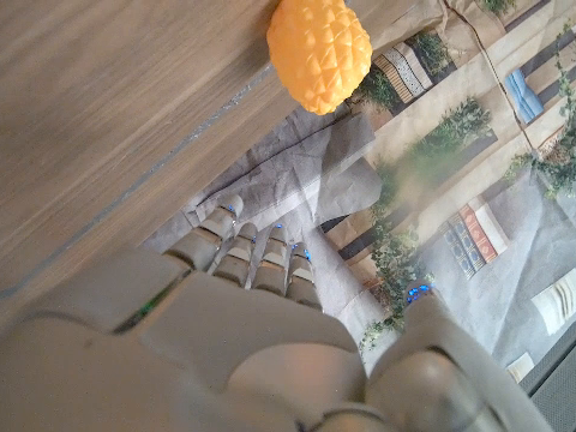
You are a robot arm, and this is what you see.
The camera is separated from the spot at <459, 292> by 0.63 m.
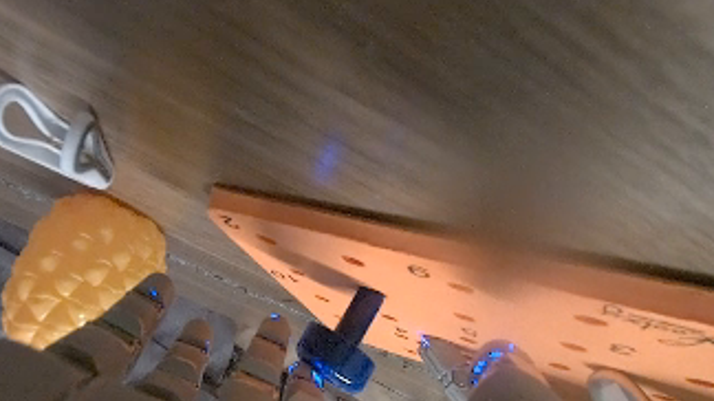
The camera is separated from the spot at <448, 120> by 0.12 m.
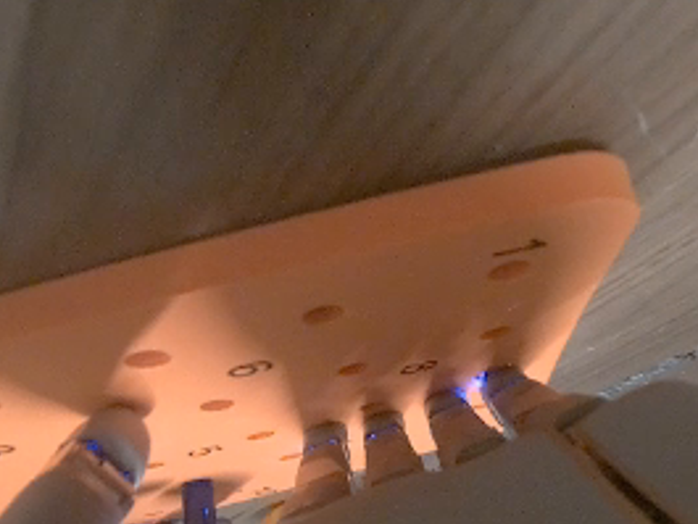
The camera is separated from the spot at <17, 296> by 0.09 m.
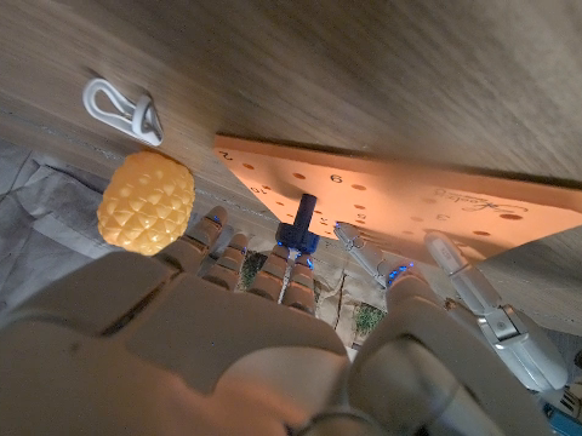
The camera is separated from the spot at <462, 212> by 0.16 m.
